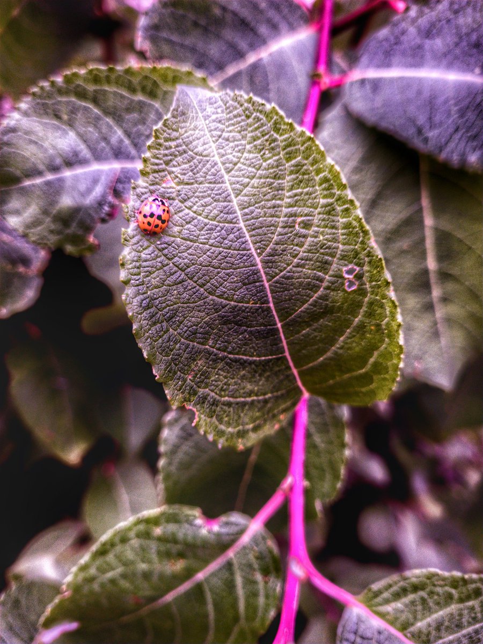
### How much jaw opening does the large green leaf near (255, 271) require? (Unit: m) No need to be exact. Format: JSON
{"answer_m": 0.04}

### the depth at the large green leaf near (255, 271)? (Unit: m) No need to be exact. Format: JSON
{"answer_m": 0.10}

